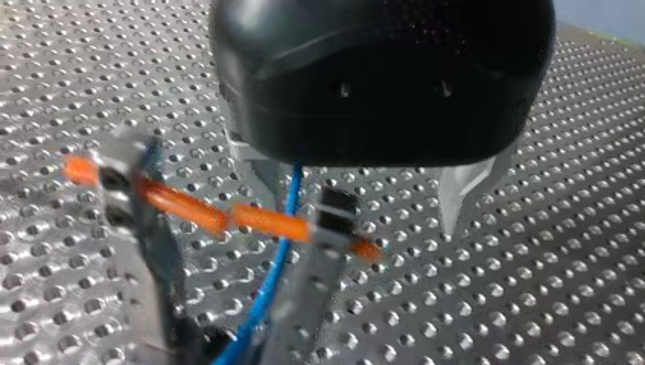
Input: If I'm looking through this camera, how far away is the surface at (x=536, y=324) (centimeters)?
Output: I'd estimate 26.3 cm.
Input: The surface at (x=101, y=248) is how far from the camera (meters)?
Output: I'd estimate 0.241 m.
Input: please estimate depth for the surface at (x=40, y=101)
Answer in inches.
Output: Around 12.3 in.
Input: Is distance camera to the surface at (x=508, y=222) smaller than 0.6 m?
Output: yes
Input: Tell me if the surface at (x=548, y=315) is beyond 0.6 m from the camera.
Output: no
